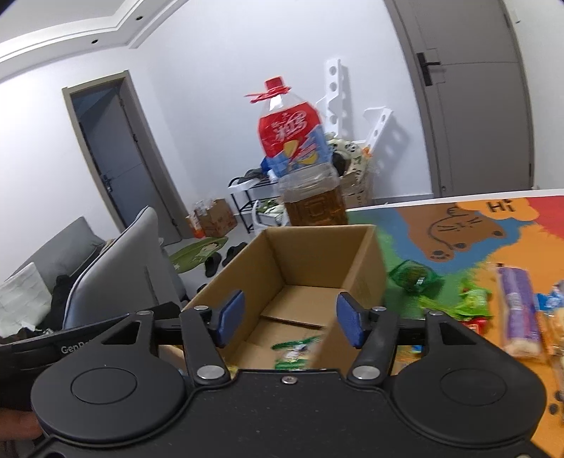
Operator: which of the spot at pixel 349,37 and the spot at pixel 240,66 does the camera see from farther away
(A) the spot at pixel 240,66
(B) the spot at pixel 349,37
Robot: A
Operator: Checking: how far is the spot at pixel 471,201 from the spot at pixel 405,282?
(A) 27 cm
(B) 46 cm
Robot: A
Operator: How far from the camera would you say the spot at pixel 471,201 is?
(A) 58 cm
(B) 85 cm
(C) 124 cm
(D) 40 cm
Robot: D
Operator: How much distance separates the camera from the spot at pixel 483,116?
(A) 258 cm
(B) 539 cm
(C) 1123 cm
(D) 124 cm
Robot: D
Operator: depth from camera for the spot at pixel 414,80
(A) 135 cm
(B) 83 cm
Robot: A
